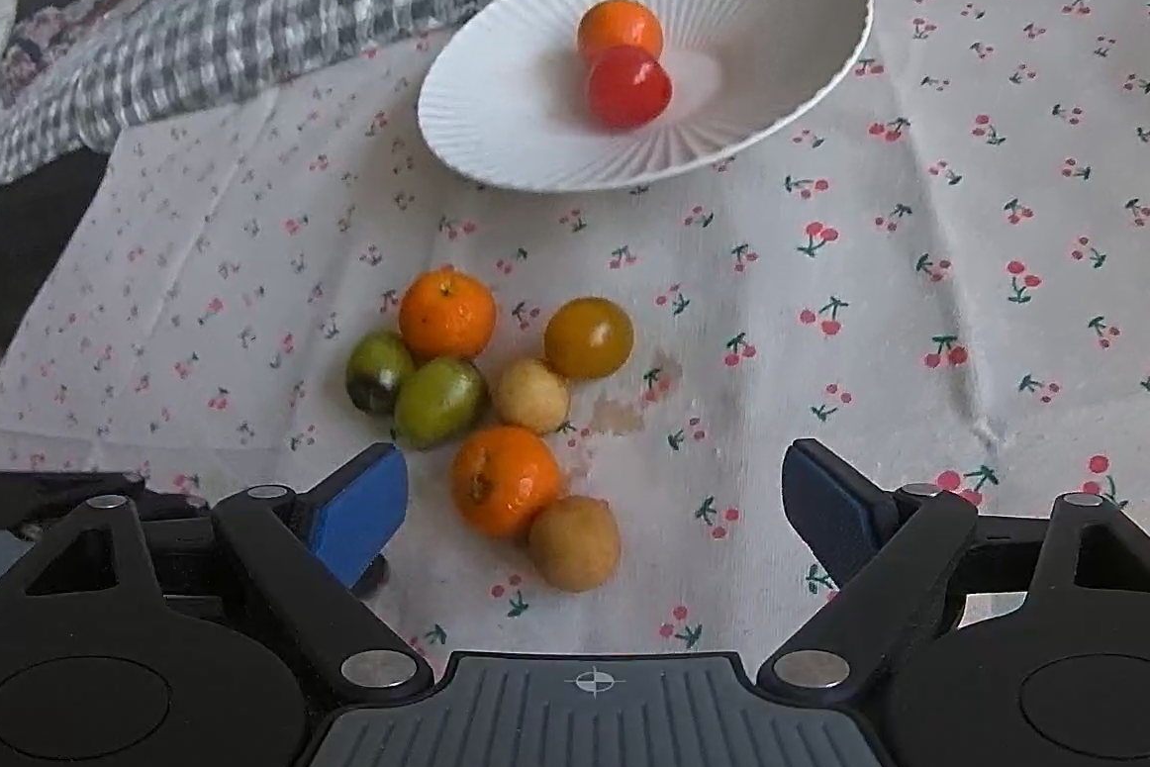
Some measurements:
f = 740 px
does moving the red tomato near (631, 89) to the orange near (505, 468) mean bringing it closer to the camera or farther from the camera?
1) farther
2) closer
2
in the photo, does the orange near (505, 468) have to go down or up to get to the red tomato near (631, 89)?
1) up
2) down
1
Should the white ribbed plate near (763, 13) be moved right or left so that it lands in the horizontal middle of the photo?
1) right
2) left
2
Which side is the orange near (505, 468) on compared to the white ribbed plate near (763, 13) in the image, right or left?
1) right
2) left
2
Is the red tomato near (631, 89) wider than what fits between fingers that open to 5.5 cm?
1) No
2) Yes
1
